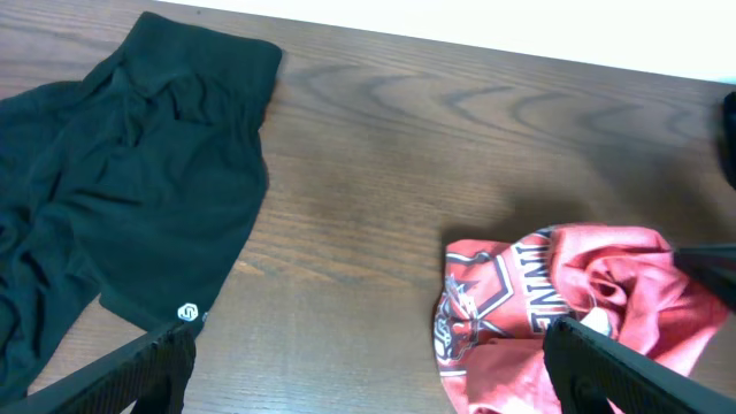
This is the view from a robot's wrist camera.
(1) How far to go forward till I'm level with the small white logo at <188, 312>? A rough figure will do. Answer in a sentence.
Solution: Only counting the approach direction, the small white logo at <188, 312> is forward of the fingertip plane by 21 centimeters.
(2) Align with the small white logo at <188, 312>: left or right? Answer in a sentence.
Solution: With respect to the fingers, the small white logo at <188, 312> is located on the left.
(3) Horizontal alignment with the red cloth at <520, 283> requires moving which way, left or right? Answer in a sentence.
Solution: For alignment with the red cloth at <520, 283>, the direction of travel is right.
(4) Ignoring left-right and up-down, how far ahead of the fingers along the approach axis is the red cloth at <520, 283>? A rough figure will do. Answer in a sentence.
Solution: In the gripper's forward direction, the gap from the tips to the red cloth at <520, 283> measures 21 centimeters.
